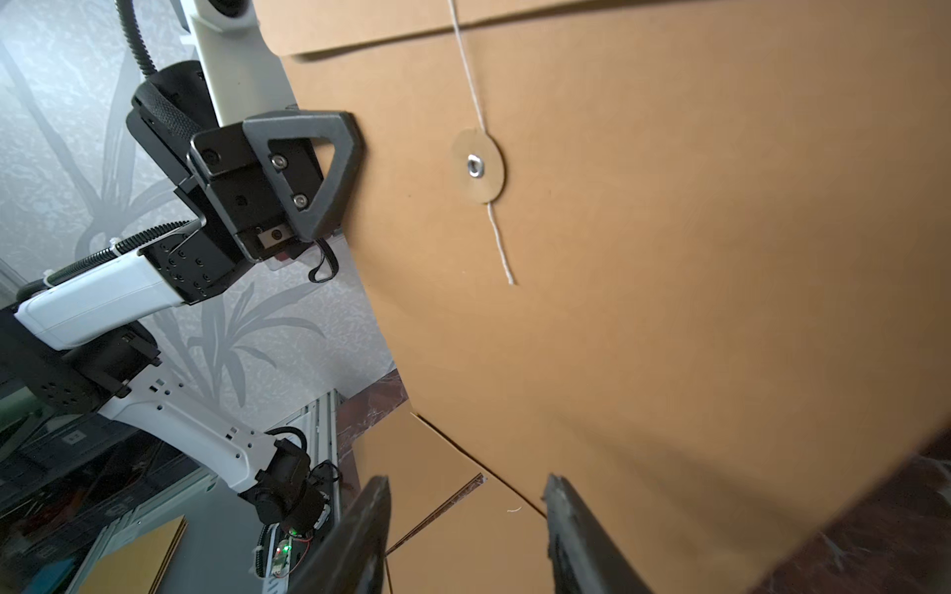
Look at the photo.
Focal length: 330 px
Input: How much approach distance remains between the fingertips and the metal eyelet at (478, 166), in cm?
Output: 5.9
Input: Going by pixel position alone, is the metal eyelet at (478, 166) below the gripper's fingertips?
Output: no
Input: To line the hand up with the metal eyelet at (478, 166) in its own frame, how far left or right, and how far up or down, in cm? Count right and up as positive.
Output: [0.4, 7.5]
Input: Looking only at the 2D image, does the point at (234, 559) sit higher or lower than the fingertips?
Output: lower
